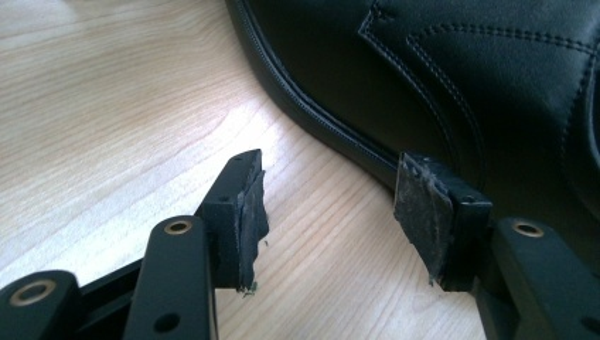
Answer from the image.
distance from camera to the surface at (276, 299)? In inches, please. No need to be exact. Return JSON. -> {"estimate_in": 5}
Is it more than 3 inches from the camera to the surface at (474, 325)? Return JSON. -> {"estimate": true}
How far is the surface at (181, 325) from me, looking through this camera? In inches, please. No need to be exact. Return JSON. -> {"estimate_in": 2}
